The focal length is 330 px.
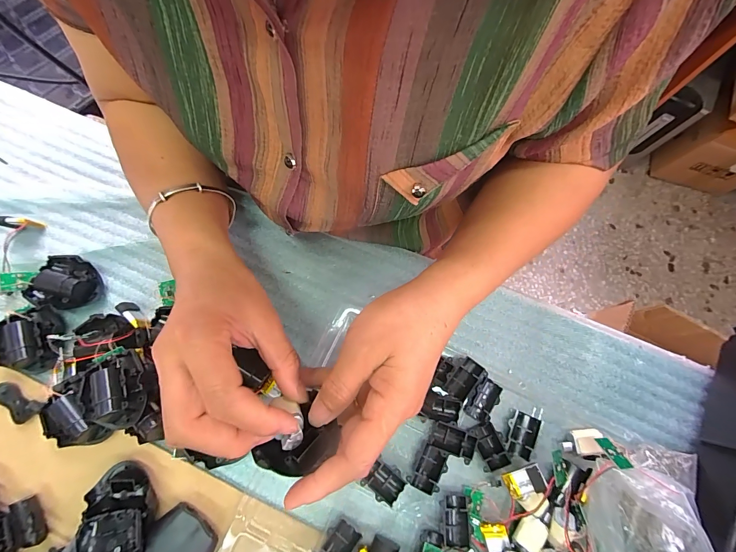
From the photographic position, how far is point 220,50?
7.51 inches

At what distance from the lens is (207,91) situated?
21.5 cm

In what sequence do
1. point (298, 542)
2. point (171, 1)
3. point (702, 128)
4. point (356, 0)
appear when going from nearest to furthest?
point (356, 0), point (171, 1), point (298, 542), point (702, 128)

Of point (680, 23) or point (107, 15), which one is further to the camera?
point (107, 15)

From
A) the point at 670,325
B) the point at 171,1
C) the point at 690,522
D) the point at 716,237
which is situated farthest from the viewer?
the point at 716,237

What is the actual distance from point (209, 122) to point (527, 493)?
37.8 centimetres

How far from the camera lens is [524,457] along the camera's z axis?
0.296 m

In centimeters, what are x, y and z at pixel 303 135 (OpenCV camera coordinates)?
(-4.1, -9.0, 21.5)

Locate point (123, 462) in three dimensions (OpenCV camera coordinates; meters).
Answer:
(-0.211, 0.160, 0.287)

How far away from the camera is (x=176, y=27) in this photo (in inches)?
7.46

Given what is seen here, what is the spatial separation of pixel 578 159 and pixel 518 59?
126 mm

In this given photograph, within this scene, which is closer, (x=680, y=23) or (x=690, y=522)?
(x=680, y=23)

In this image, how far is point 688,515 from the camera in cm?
23.2

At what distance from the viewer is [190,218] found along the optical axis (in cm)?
25.5

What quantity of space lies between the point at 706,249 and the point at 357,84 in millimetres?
1482

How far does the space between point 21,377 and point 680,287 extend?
1547 mm

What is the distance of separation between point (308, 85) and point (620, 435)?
38.7 centimetres

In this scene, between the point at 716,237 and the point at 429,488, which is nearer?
the point at 429,488

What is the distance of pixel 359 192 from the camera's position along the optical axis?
0.243m

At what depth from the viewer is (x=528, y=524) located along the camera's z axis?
0.278 meters

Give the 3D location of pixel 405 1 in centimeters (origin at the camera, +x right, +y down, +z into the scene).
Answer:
(1.7, -12.2, 14.8)

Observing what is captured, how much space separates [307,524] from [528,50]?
37.5 centimetres

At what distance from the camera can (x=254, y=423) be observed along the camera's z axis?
18.0 centimetres
